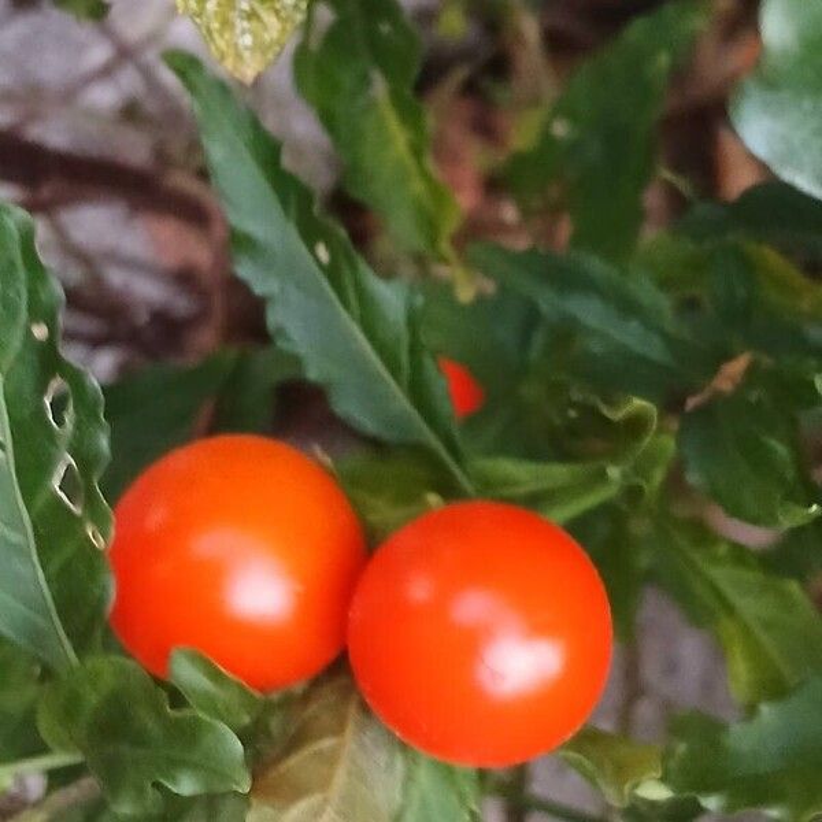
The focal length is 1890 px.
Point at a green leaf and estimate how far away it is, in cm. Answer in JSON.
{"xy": [324, 287], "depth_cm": 11.5}
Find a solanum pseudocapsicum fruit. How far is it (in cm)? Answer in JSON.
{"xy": [480, 633], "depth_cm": 10.2}
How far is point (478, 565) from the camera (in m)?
0.103
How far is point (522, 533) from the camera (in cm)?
10.5
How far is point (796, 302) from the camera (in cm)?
13.0
